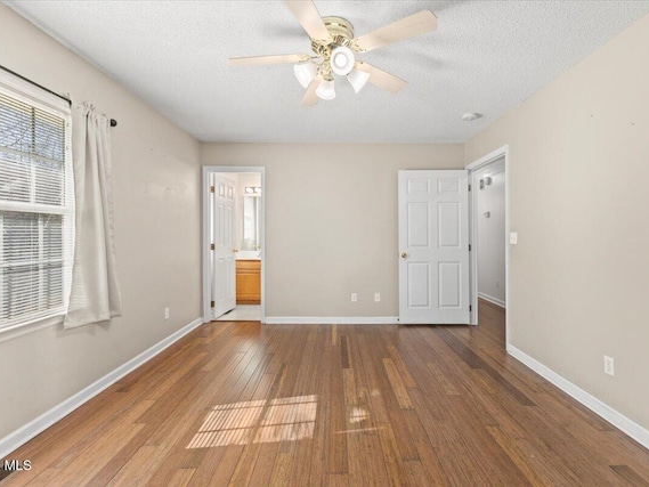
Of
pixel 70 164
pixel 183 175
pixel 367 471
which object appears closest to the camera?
pixel 367 471

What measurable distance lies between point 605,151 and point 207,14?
107 inches

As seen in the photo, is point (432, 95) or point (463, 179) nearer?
point (432, 95)

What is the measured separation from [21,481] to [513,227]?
404 cm

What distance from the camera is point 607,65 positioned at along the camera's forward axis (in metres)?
2.22

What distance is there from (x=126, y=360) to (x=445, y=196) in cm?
406

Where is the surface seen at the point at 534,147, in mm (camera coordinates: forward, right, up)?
(3018, 1915, 873)

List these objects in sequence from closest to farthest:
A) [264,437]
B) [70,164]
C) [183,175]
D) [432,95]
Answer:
[264,437], [70,164], [432,95], [183,175]

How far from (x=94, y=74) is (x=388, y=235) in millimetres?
3533

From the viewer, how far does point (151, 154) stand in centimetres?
346

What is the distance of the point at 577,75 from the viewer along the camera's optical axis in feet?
8.15

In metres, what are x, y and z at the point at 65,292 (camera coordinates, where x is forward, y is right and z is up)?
(2.41, -1.80, -0.34)

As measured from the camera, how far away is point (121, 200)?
9.76 ft

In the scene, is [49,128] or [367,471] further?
[49,128]

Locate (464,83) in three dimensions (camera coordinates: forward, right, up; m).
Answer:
(2.87, 1.21, 1.37)

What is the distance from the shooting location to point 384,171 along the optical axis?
15.3 ft

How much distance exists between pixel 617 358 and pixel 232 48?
3.31 meters

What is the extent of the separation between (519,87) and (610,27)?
85 centimetres

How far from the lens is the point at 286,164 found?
185 inches

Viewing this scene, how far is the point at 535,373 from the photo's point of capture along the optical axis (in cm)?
292

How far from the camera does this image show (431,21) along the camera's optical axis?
1.63m

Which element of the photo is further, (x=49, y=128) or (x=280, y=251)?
(x=280, y=251)

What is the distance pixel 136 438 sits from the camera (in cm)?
205
